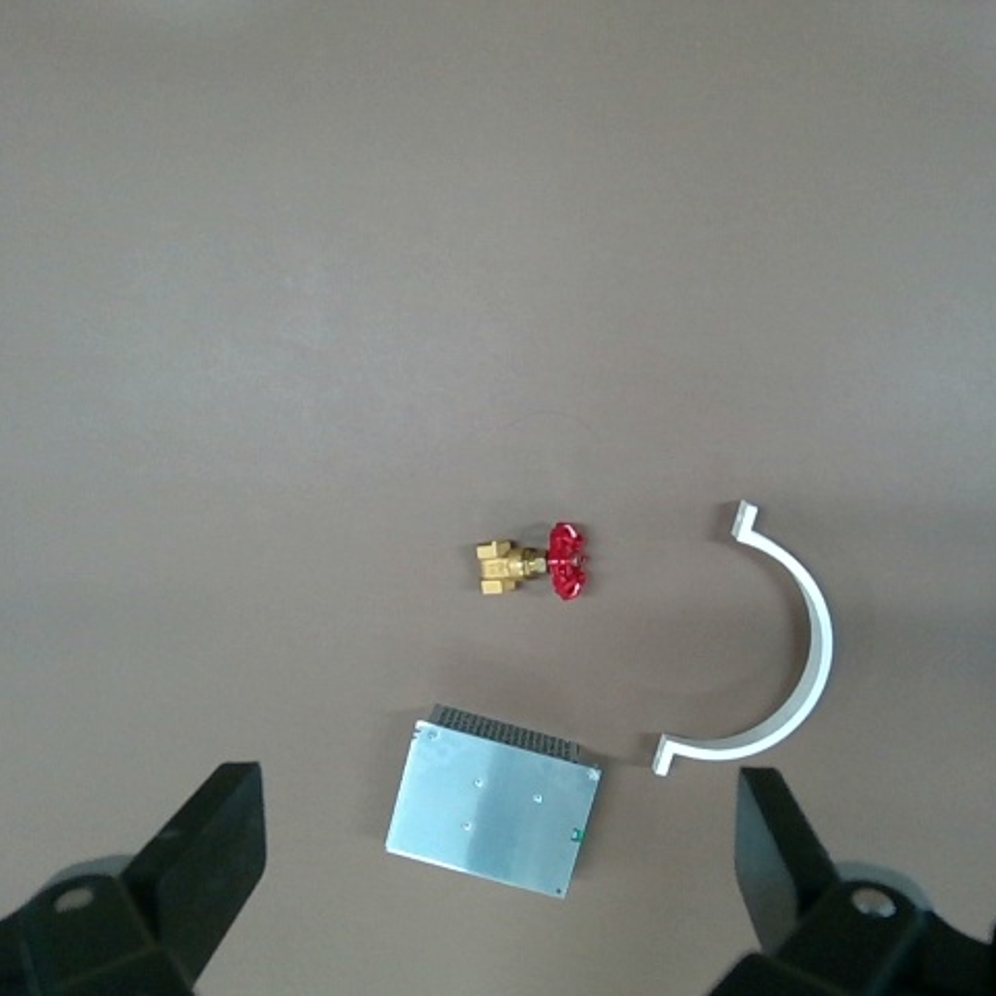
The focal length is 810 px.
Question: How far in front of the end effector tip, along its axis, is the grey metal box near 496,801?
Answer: ~370 mm

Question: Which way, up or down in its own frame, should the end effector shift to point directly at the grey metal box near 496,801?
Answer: down

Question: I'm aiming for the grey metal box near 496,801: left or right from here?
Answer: left

